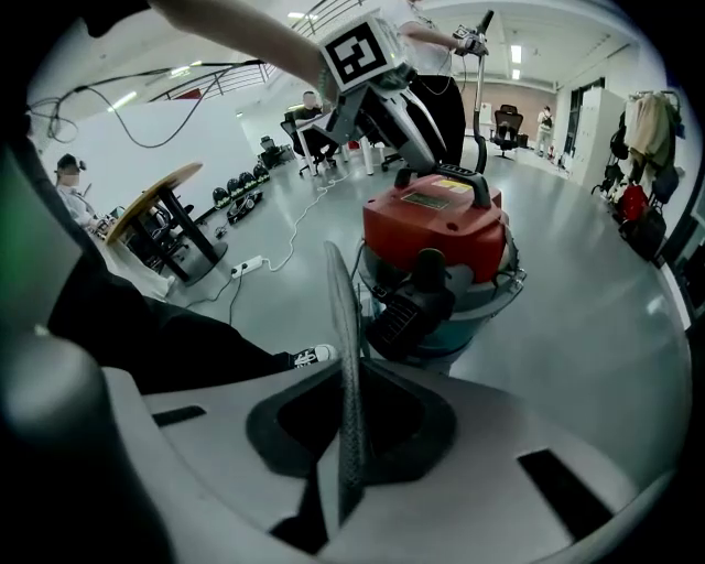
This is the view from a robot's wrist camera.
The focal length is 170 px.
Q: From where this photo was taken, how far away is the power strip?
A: about 976 millimeters
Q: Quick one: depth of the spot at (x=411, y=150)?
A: about 170 millimeters
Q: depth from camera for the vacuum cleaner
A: about 173 millimeters
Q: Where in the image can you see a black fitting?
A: (x=426, y=280)
